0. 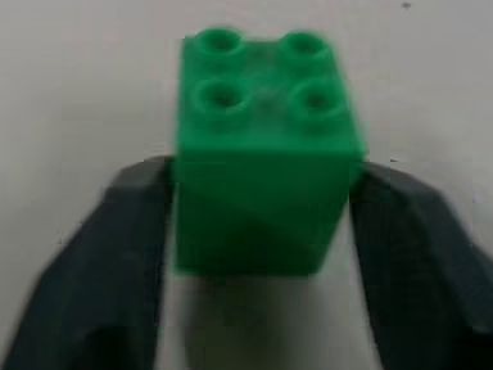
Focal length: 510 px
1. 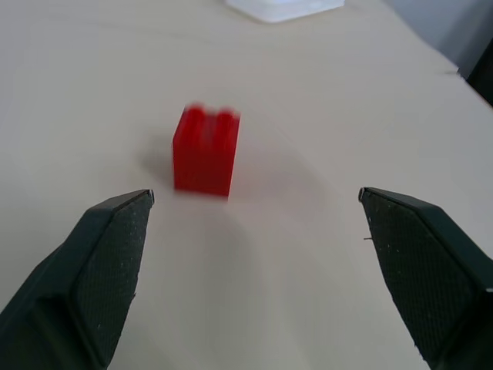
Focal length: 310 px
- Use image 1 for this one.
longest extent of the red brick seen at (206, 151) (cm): 4.5
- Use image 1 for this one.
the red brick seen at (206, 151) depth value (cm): 14.8
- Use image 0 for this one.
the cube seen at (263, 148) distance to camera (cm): 8.4
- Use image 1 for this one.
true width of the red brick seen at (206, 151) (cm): 3.1
